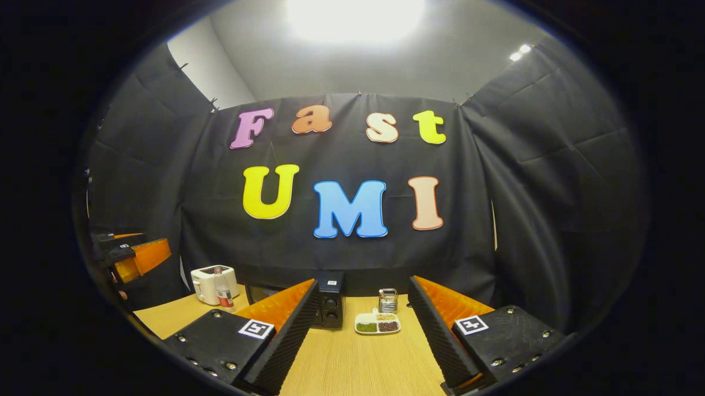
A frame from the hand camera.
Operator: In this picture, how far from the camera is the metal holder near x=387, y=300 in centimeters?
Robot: 62.4 centimeters
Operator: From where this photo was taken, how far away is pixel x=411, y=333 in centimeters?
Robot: 44.5 centimeters
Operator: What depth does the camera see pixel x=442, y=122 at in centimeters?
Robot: 99.7 centimeters
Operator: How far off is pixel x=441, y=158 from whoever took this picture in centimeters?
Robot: 93.2 centimeters
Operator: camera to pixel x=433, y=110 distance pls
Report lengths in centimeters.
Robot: 102.9 centimeters
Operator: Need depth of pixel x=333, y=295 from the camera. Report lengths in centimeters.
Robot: 49.9 centimeters
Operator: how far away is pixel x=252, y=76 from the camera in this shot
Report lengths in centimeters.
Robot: 180.6 centimeters
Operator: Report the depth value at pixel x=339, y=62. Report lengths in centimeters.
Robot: 177.3 centimeters
